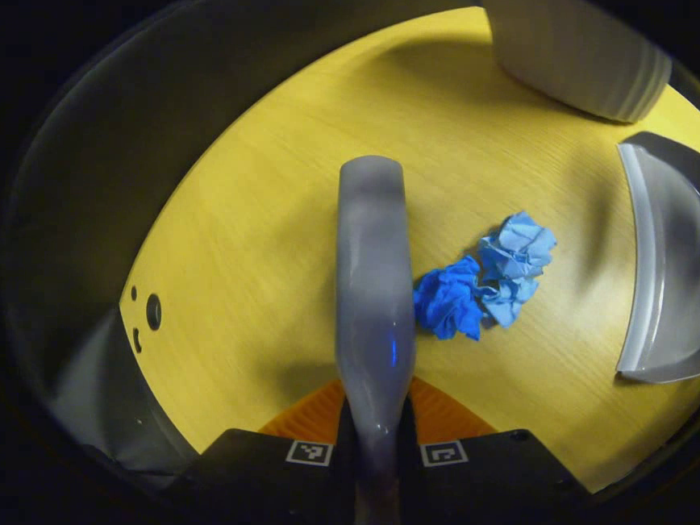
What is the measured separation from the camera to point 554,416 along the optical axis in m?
0.099

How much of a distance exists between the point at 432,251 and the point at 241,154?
225mm

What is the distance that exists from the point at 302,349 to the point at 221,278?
105 mm

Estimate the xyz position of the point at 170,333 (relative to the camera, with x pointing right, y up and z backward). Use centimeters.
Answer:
(-21.1, -9.1, -23.6)

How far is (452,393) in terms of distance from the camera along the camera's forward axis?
12.9 cm

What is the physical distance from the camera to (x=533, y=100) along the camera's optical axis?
13.8 centimetres

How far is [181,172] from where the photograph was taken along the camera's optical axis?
27.8cm

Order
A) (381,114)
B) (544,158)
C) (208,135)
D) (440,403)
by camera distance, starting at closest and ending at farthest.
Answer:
1. (440,403)
2. (544,158)
3. (381,114)
4. (208,135)

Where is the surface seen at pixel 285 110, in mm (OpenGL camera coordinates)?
(-76, 186, -231)

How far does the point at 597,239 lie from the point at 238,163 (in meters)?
0.322

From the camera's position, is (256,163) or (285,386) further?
(256,163)

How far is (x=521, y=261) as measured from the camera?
0.348 ft

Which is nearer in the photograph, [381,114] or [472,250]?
[472,250]

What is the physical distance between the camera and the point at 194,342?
21.5cm

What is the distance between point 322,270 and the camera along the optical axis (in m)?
0.174

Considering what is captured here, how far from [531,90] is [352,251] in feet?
0.783

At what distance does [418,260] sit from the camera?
15.2 cm

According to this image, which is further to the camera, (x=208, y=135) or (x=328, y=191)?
(x=208, y=135)

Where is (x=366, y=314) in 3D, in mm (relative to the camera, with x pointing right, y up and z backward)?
(6, -24, -102)

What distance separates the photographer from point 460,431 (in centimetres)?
7.5

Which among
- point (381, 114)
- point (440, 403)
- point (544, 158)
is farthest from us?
point (381, 114)

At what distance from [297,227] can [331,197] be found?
35 millimetres

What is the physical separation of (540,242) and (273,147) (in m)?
0.237
